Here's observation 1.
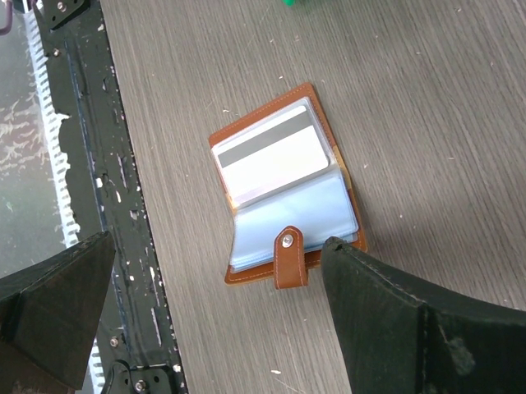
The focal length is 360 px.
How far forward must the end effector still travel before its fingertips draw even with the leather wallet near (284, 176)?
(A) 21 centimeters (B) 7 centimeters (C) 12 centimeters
(C) 12 centimeters
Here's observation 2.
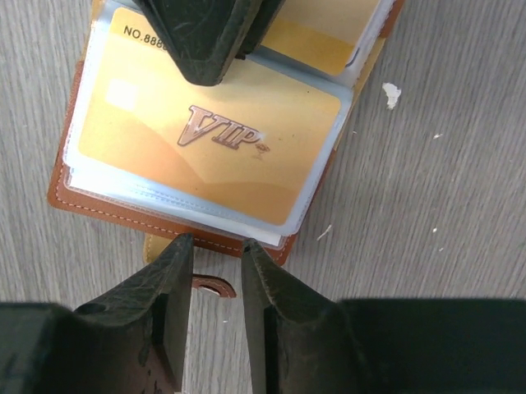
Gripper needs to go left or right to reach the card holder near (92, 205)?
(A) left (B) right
(A) left
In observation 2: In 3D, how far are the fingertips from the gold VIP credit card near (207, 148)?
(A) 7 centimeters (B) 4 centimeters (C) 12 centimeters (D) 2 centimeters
(B) 4 centimeters
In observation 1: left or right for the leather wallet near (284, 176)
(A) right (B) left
(A) right
